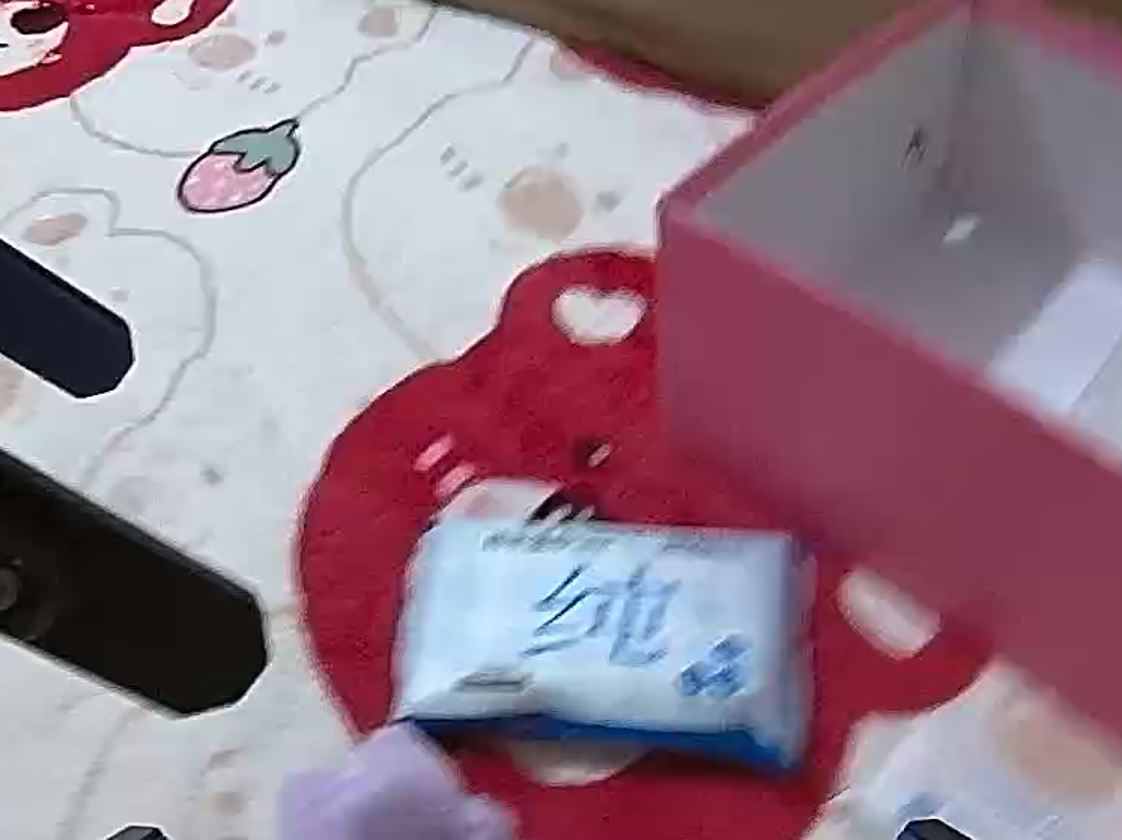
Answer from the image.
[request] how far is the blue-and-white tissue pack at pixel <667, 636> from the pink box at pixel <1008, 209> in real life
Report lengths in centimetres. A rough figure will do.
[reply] 27 centimetres
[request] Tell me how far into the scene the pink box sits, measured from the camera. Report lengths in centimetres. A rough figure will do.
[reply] 44 centimetres
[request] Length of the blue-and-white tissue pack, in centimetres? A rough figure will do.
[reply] 12 centimetres
